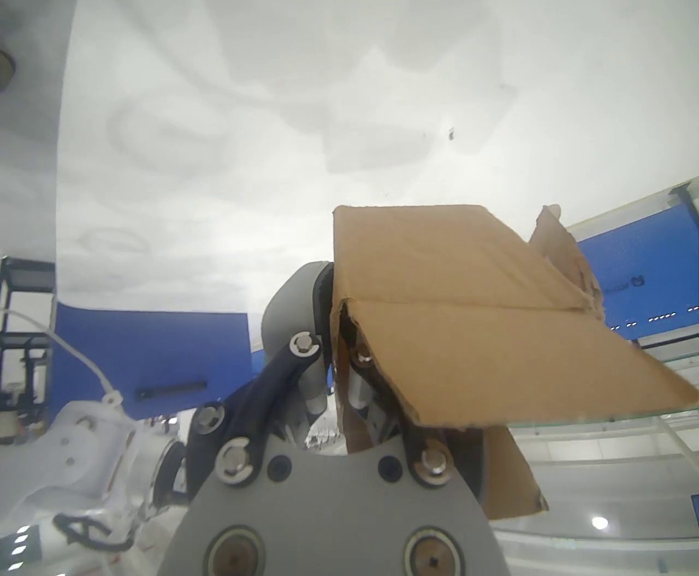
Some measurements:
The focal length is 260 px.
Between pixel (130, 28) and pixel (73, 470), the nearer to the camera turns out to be pixel (130, 28).
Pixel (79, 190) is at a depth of 6.9 inches.
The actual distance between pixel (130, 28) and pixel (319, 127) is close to 4.1 inches.
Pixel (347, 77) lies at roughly 5.5 inches from the camera.
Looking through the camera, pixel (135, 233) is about 9.4 inches away.
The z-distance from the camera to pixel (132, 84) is 4.7 inches.
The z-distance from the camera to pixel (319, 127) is 6.6 inches.
